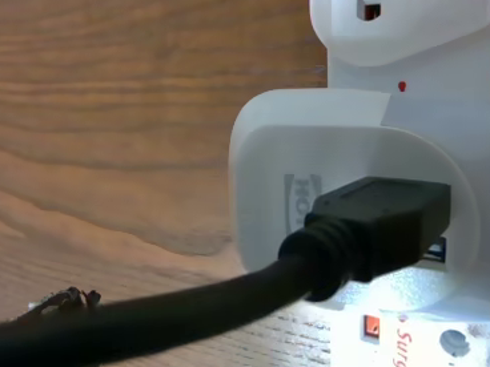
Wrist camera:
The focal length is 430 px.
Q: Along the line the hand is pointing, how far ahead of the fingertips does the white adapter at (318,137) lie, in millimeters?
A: Roughly 8mm.
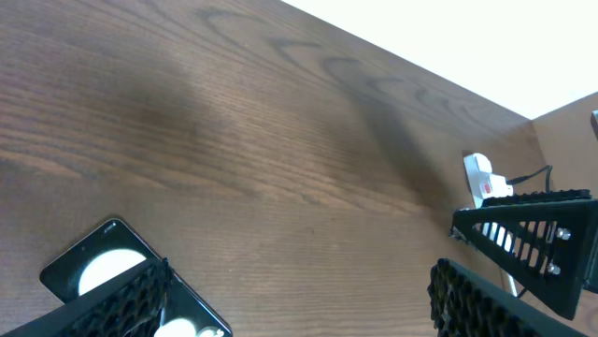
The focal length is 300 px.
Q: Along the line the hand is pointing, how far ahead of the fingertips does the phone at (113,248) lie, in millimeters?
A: Roughly 138mm.
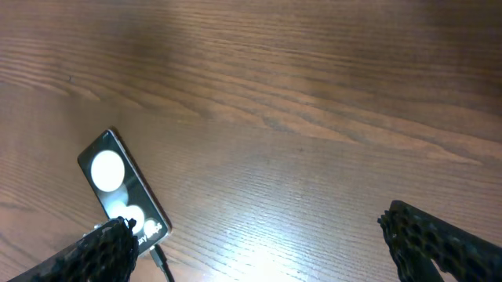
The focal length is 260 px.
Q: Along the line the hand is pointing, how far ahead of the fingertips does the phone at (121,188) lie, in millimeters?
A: Roughly 202mm.
